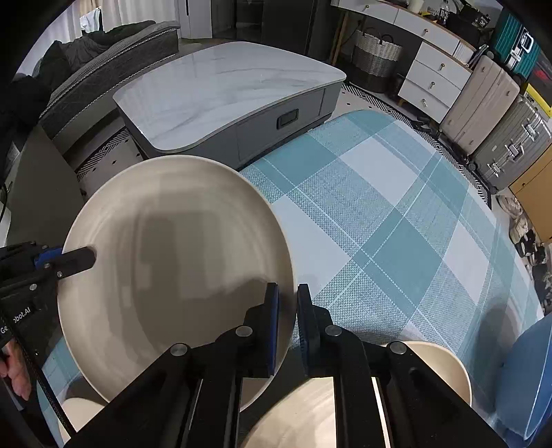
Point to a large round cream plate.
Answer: (179, 269)
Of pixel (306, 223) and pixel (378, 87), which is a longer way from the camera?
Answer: pixel (378, 87)
